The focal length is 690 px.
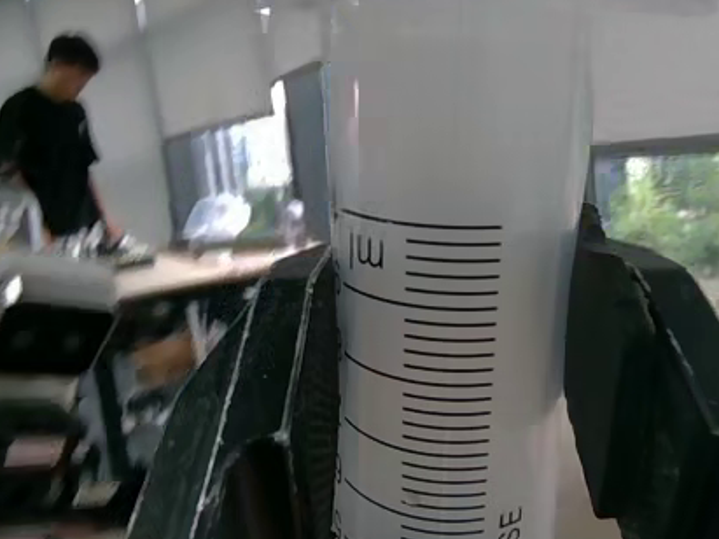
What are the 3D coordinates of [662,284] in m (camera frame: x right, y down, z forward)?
(0.033, 0.002, 0.074)

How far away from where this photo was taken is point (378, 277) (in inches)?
3.28

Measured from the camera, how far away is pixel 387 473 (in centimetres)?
9.5

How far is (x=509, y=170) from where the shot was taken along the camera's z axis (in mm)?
78

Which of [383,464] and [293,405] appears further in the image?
[383,464]

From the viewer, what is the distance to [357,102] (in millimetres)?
84

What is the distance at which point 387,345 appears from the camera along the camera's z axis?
0.085m

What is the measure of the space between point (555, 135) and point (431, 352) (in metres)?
0.029

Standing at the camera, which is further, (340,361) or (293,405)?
(340,361)

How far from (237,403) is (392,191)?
30 millimetres

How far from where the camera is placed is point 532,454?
0.095 metres

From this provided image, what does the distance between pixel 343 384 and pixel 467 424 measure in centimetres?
1.7

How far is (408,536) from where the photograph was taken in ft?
0.319

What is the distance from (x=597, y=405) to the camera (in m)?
0.081

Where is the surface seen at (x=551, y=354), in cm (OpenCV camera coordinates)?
(2.4, 1.1, 8.7)

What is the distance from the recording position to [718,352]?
0.215 feet

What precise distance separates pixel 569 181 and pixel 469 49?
20mm

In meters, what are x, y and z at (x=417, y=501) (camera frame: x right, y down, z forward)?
(0.008, 0.031, 0.095)

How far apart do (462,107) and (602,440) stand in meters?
0.042
